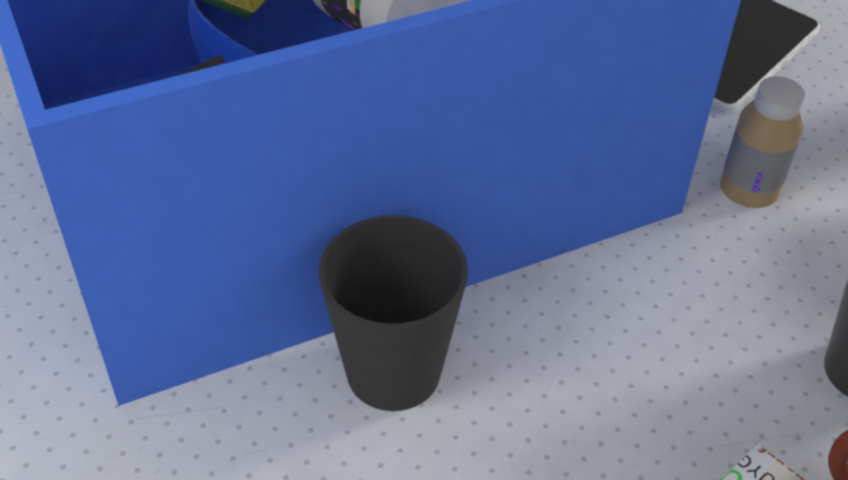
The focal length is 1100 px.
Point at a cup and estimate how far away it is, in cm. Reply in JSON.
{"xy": [393, 290], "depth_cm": 66.6}
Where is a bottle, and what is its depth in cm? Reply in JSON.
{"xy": [764, 144], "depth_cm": 73.5}
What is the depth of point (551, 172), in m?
0.677
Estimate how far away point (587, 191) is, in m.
0.707
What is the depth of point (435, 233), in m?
0.627
